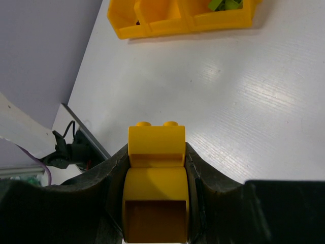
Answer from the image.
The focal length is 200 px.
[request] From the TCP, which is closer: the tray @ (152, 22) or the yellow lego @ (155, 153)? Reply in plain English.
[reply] The yellow lego sits closer.
